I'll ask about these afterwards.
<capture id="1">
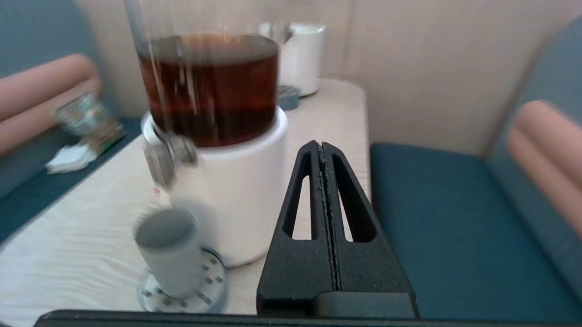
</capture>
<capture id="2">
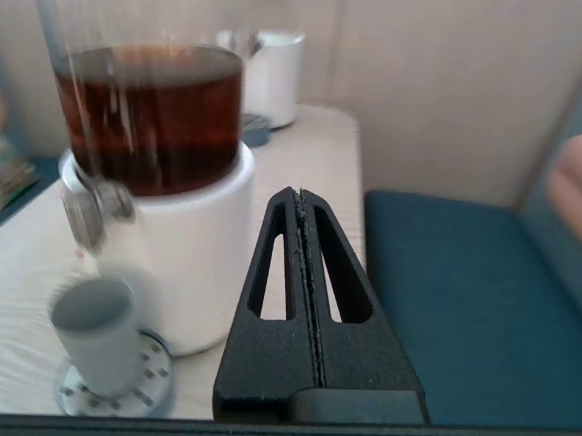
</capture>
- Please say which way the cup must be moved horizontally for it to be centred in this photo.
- right
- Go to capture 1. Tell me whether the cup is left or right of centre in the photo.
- left
